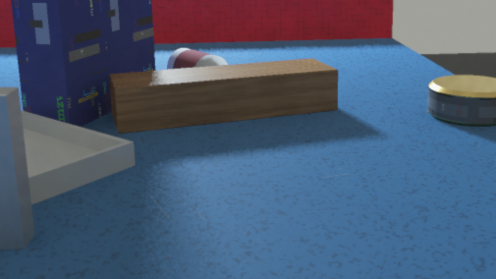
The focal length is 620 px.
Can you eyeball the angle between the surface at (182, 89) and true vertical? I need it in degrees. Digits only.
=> 0
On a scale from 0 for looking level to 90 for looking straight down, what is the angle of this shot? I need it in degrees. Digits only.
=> 19
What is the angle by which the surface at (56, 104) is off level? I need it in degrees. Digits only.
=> 90
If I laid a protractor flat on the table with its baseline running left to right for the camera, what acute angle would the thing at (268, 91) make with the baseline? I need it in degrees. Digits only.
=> 17
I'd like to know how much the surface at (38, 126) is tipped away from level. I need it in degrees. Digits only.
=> 89
